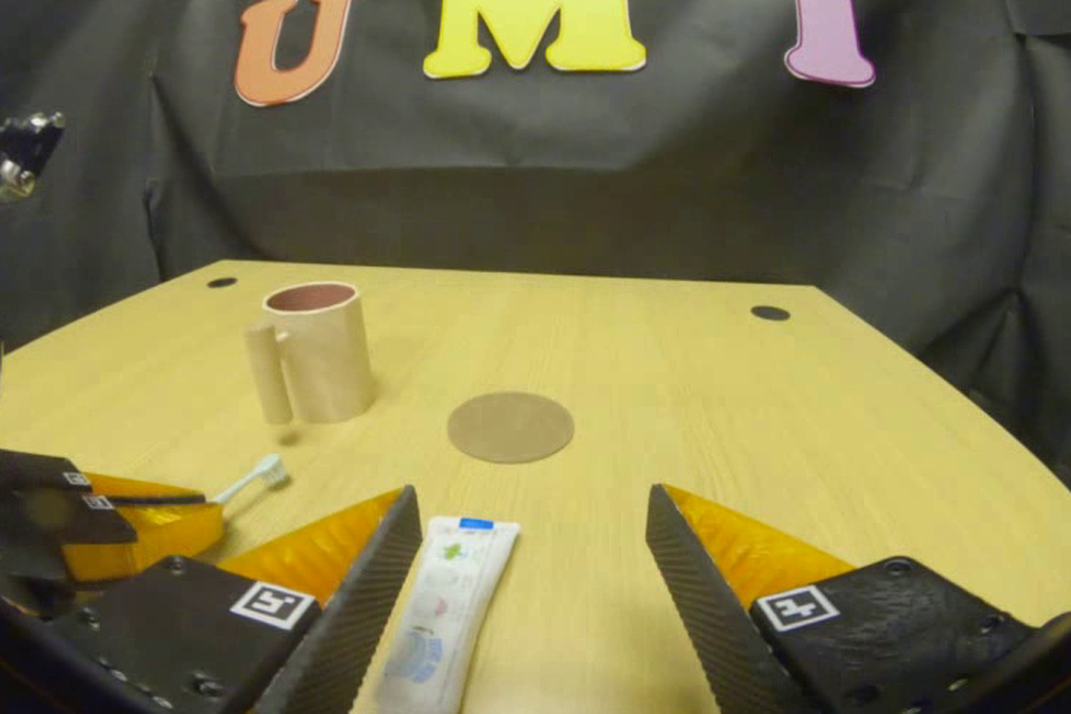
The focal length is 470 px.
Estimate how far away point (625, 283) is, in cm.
68.1
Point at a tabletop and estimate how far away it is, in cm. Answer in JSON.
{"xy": [772, 438], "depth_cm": 30.7}
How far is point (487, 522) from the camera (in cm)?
23.1
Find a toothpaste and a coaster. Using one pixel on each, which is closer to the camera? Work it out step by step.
Toothpaste: at (446, 626), depth ≈ 15.0 cm
Coaster: at (511, 427), depth ≈ 33.4 cm
Compare the depths: 15.0 < 33.4
Closer: toothpaste
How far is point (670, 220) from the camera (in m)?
0.67
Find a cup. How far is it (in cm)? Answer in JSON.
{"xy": [320, 351], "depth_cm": 30.4}
